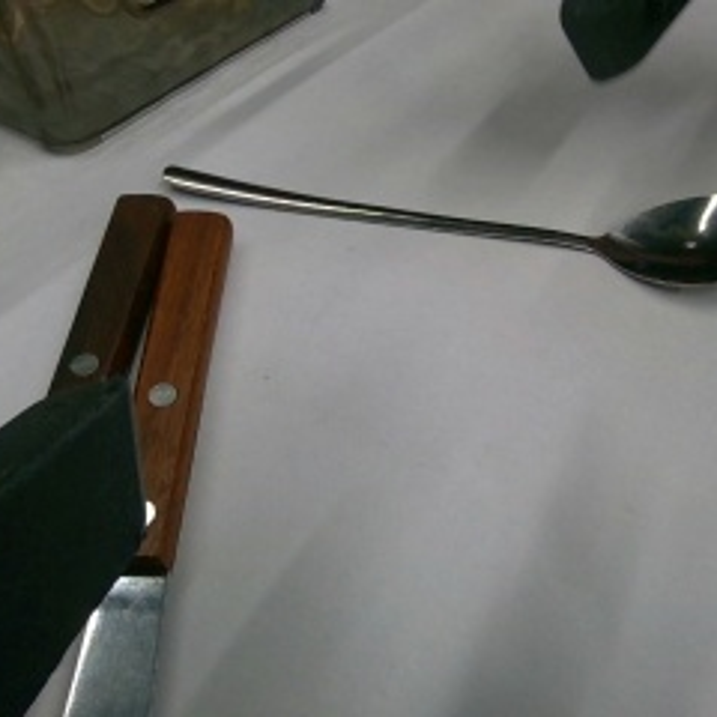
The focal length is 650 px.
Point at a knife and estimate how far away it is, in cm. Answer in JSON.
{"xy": [115, 679], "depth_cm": 11.1}
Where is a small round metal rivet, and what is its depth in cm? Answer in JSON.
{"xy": [162, 395], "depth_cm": 14.1}
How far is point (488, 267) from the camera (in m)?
0.193
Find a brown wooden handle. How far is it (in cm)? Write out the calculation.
Location: (100, 348)
Endpoints: (85, 287), (147, 309)
Apparent size = √((147 - 85)² + (309 - 287)²) = 66 px
Actual size ≈ 1.6 cm
Depth = focal length · actual size / apparent size = 650 · 1.6 / 66 = 15.8 cm
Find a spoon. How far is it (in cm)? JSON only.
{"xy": [703, 240], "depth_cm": 18.9}
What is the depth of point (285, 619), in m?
0.124
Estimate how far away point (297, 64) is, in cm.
25.3
